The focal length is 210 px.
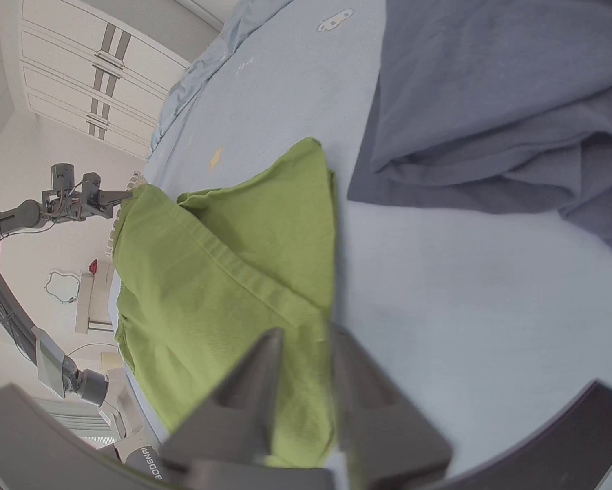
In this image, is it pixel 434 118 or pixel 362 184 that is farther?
pixel 362 184

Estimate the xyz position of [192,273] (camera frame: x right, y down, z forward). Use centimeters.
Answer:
(-7.8, 2.1, 13.5)

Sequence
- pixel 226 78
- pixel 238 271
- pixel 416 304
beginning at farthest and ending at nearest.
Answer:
1. pixel 226 78
2. pixel 238 271
3. pixel 416 304

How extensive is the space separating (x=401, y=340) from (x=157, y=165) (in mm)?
870

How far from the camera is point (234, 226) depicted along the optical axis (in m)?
0.16

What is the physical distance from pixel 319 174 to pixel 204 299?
4.00 inches

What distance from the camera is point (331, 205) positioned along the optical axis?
0.11 m

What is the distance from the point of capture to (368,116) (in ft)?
0.39

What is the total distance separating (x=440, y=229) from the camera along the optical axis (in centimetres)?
8.3

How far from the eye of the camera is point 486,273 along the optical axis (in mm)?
69

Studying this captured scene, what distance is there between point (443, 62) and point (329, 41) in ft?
0.59

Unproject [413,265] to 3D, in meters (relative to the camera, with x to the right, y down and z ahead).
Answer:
(0.047, 0.010, 0.089)

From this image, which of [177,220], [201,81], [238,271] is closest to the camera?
[238,271]

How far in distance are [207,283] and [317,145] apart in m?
0.11

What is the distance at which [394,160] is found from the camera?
0.267ft

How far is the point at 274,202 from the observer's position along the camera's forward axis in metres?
0.13

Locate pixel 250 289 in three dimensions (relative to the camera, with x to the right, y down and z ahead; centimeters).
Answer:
(-3.1, 2.5, 11.5)

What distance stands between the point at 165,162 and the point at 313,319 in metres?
0.68

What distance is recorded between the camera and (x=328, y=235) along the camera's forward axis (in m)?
0.11

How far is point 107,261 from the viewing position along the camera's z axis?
7.460 ft

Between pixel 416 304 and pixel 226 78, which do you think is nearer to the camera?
pixel 416 304

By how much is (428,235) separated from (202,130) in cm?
43.5

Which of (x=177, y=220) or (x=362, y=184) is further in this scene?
(x=177, y=220)
